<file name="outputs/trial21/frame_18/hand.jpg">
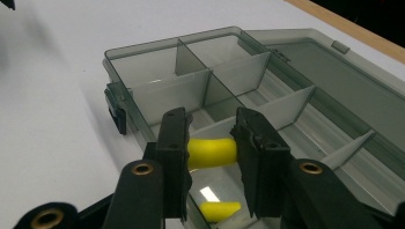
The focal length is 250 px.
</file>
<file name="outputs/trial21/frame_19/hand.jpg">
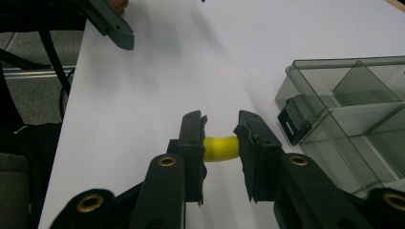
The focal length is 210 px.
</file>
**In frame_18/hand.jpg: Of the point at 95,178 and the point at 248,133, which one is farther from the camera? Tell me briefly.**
The point at 95,178, I'd say.

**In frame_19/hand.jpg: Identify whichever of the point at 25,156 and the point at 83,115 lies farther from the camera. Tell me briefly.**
The point at 25,156 is more distant.

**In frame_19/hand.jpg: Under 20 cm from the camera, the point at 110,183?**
yep

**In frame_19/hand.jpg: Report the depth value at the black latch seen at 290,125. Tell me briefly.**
Maybe 15.6 cm.

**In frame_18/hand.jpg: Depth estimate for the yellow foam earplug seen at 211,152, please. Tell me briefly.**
The camera is 8.6 cm from the yellow foam earplug seen at 211,152.

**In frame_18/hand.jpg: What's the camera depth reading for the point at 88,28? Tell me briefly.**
It's roughly 28.5 cm from the lens.

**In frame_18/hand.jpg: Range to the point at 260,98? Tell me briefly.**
Close to 23.7 cm.

